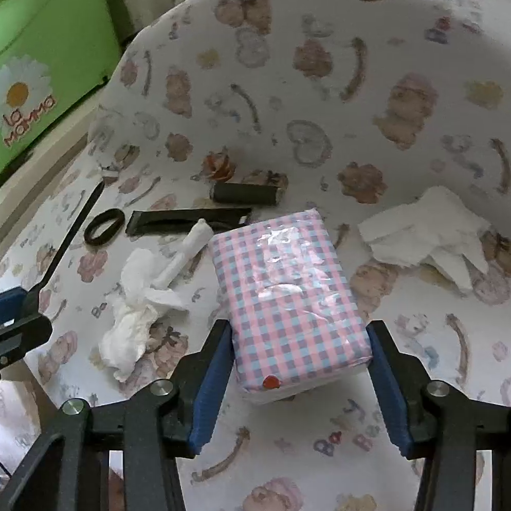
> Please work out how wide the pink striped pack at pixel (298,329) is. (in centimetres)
4.5 cm
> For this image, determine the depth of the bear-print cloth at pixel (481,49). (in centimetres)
10.4 cm
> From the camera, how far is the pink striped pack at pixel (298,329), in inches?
4.2 in
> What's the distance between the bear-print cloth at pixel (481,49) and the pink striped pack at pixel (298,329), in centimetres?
14.3 cm
